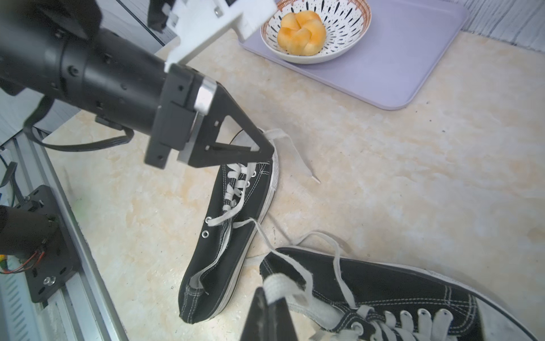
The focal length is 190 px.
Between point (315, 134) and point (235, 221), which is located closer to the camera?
point (235, 221)

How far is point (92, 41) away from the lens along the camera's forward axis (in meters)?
0.115

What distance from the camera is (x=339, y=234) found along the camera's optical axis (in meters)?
0.245

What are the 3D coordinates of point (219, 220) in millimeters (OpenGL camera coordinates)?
(-60, -45, -231)

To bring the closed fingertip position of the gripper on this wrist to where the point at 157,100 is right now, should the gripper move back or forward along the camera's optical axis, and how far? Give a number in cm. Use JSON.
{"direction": "forward", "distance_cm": 3.6}

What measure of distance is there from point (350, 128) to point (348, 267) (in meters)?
0.192

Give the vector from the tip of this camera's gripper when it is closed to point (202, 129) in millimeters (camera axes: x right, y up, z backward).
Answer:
(-52, 87, -52)

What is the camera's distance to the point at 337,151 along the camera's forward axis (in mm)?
288

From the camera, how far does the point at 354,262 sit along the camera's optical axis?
8.19 inches

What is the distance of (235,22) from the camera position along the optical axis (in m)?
0.134

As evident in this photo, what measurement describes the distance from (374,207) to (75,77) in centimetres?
30.4

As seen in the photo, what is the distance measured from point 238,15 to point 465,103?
344 millimetres

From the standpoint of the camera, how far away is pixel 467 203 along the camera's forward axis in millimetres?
232

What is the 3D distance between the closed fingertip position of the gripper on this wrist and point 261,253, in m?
0.162

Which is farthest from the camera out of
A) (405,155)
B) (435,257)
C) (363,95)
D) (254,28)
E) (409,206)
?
(363,95)

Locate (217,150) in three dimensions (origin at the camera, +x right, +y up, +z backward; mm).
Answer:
(-44, 24, -163)

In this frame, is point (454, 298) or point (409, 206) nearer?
point (454, 298)

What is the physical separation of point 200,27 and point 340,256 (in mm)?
235

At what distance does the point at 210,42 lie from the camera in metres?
0.137

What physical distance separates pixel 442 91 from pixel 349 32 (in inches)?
7.34

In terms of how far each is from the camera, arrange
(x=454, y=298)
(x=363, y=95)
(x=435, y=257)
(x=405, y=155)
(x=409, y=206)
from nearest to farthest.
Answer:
(x=454, y=298) < (x=435, y=257) < (x=409, y=206) < (x=405, y=155) < (x=363, y=95)

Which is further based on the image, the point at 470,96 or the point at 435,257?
the point at 470,96

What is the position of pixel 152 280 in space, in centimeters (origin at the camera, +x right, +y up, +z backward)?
(-16.2, -12.9, -26.5)

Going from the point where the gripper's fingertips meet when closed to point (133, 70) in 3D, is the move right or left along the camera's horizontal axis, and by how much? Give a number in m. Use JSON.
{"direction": "left", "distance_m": 0.089}

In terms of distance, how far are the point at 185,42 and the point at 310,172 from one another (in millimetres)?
208

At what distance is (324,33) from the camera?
34.4 centimetres

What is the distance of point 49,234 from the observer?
298mm
